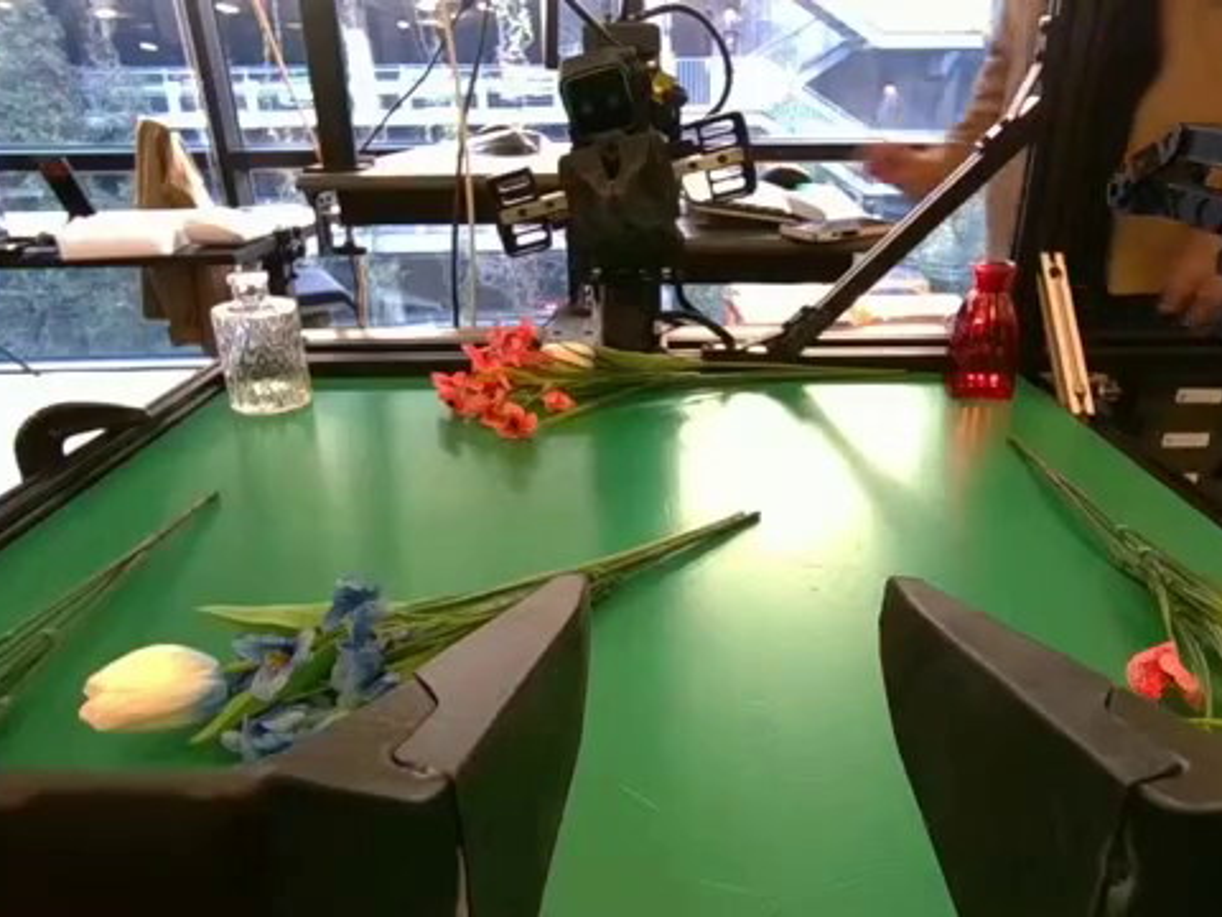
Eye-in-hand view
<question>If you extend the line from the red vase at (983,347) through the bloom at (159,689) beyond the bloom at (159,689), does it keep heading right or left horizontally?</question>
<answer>Left</answer>
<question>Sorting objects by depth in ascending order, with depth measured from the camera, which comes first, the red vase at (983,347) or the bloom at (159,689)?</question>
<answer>The bloom</answer>
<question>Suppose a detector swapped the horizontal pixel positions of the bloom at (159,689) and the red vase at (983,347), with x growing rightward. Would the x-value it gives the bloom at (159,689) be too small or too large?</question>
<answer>Too large</answer>
